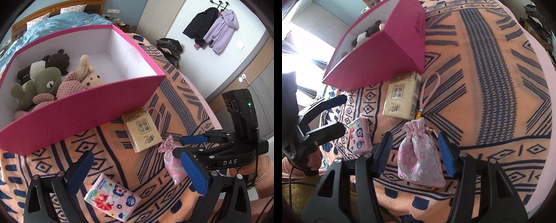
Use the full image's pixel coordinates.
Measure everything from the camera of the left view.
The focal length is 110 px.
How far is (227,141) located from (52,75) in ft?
1.16

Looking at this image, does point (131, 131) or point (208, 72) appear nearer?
point (131, 131)

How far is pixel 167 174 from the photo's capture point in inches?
7.22

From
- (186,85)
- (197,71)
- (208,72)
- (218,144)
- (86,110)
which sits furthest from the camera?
(197,71)

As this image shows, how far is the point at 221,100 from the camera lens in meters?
0.98

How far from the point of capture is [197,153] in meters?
0.13

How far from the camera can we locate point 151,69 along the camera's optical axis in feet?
0.51

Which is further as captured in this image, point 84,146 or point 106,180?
point 84,146

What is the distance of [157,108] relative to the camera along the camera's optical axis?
24.4 cm

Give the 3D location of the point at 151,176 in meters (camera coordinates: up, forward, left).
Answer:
(-0.102, 0.174, -0.026)

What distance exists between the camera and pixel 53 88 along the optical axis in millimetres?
141

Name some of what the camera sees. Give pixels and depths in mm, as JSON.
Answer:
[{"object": "pink box", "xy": [82, 111], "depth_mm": 115}, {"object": "floral tissue pack", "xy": [112, 200], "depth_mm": 116}]

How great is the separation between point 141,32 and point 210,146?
7.393ft

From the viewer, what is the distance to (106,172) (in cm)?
15.6

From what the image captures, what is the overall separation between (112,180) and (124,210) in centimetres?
5.1

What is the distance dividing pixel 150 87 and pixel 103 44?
234mm

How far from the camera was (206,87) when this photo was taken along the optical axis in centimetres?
110.3

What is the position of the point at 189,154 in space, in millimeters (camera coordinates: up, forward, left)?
(-34, 97, -54)
